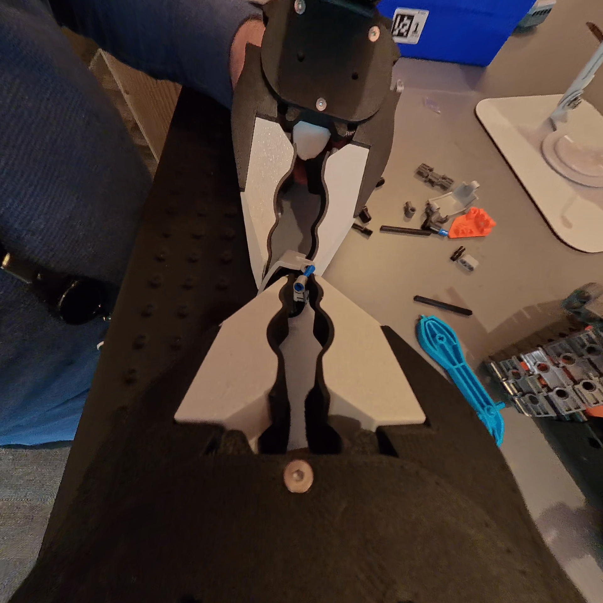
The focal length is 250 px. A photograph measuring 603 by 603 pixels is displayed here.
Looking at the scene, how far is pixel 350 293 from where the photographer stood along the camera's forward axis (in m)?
0.21

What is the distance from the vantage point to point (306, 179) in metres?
0.20

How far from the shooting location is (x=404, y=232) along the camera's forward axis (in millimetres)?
234

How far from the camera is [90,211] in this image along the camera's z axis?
0.18 m

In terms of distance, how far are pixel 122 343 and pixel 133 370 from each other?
0.063 feet

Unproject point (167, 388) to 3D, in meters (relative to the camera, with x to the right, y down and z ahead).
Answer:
(-0.037, 0.024, 0.071)

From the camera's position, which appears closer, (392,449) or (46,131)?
(392,449)

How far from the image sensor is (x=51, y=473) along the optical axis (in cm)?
102.4

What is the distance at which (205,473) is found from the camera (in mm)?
50

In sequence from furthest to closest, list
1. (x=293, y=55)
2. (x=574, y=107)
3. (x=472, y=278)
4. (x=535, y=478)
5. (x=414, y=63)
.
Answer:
(x=414, y=63), (x=574, y=107), (x=472, y=278), (x=535, y=478), (x=293, y=55)

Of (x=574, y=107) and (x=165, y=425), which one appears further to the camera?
(x=574, y=107)

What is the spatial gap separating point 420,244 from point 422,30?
0.30m

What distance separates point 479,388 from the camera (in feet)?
0.58

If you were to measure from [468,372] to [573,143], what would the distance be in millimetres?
315

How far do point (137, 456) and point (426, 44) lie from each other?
50.0 cm

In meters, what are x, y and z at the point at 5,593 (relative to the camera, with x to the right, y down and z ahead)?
(-1.045, 1.030, 0.892)

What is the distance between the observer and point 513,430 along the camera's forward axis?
0.589 feet
